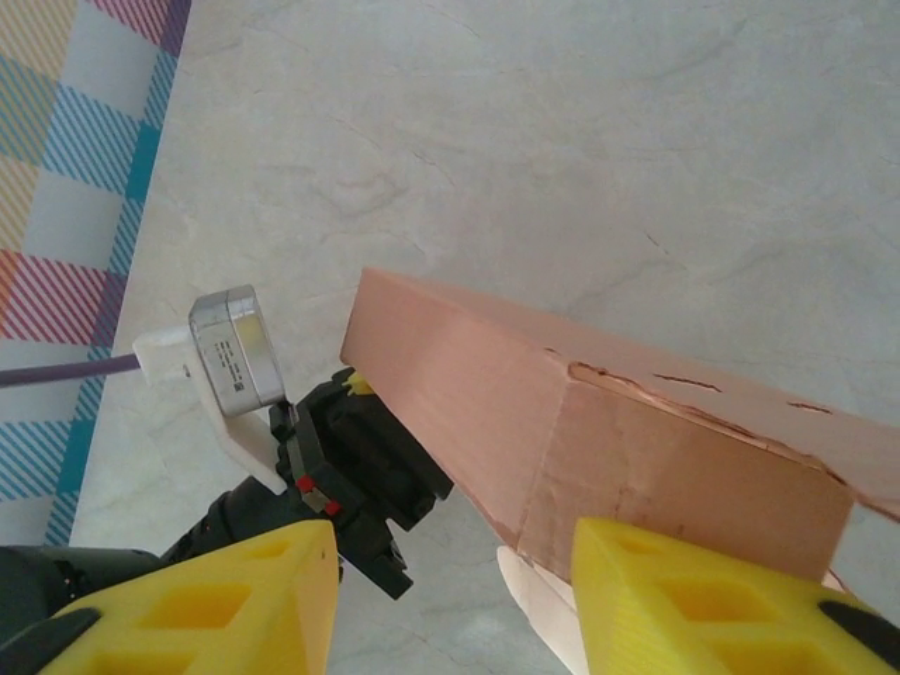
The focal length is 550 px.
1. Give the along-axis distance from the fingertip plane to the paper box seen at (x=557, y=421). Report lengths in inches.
0.7in
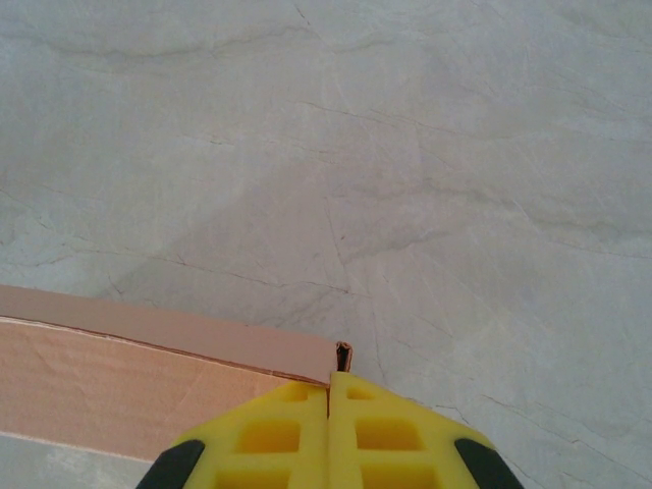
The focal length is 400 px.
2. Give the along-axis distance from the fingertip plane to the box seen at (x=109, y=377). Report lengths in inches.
0.6in
